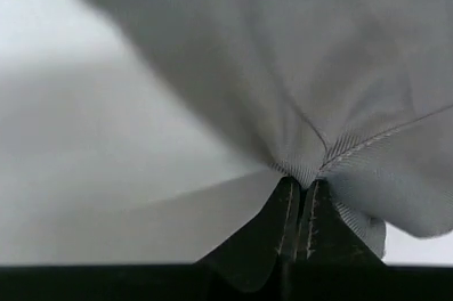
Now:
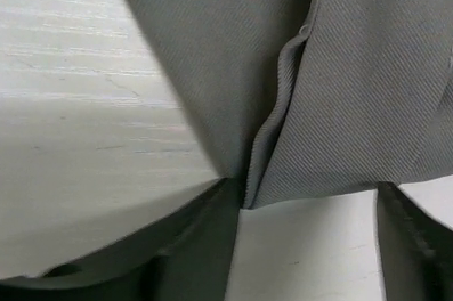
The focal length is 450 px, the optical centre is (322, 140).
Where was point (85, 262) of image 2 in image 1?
on the gripper
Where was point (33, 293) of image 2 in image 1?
on the gripper
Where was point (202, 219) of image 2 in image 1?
on the gripper
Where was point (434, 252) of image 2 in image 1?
on the gripper
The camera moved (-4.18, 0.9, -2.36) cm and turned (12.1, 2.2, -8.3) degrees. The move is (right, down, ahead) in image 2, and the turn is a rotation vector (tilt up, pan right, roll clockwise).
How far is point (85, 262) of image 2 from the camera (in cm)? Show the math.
Match in image 1: it moves with the camera, so can't triangulate
Estimated depth ≈ 8.1 cm
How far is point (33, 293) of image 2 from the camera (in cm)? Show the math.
Match in image 1: it moves with the camera, so can't triangulate
Estimated depth ≈ 4.5 cm
